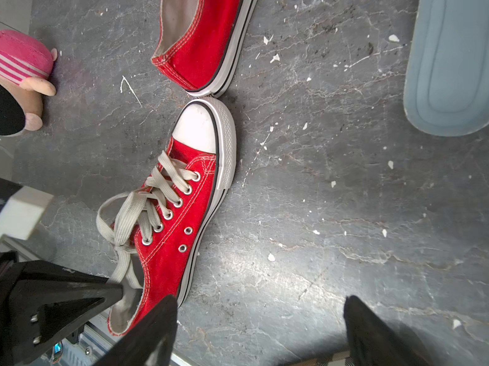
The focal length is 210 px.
Query: After rotating the image 180 degrees, would the shoe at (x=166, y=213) be shown lower than the insole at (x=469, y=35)?
Result: no
Query: If you rotated this photo by 180 degrees, would the shoe be the lower of the two, compared with the insole?
Result: no
Query: To tow the shoe farther from the insole, which way should the robot drag it, right or left?
Result: left
Query: Suppose the picture is reflected across a vertical line. Would the shoe then sit to the left or right of the insole?
Result: right
